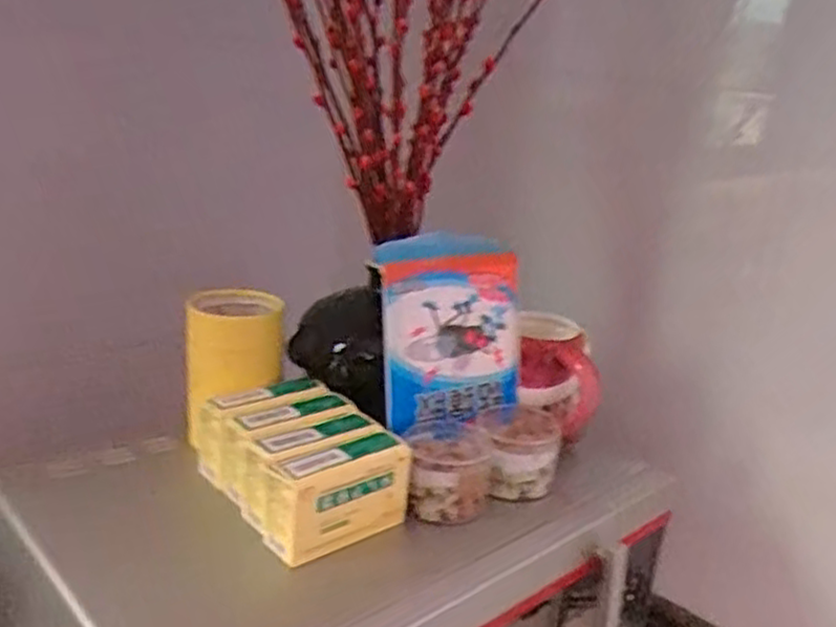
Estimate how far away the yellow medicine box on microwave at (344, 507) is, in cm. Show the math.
Endpoints: (261, 523), (410, 473)
Actual size ≈ 12.0 cm
Size in the image = √((410 - 261)² + (523 - 473)²) = 157 px
Focal length ≈ 760 px
Distance = focal length × actual size / size in the image = 760 × 12.0 / 157 = 58.1 cm
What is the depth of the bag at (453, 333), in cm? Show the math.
Endpoints: (439, 231), (439, 422)
Actual size ≈ 17.3 cm
Size in the image = 422 - 231 = 191 px
Distance = focal length × actual size / size in the image = 760 × 17.3 / 191 = 68.8 cm
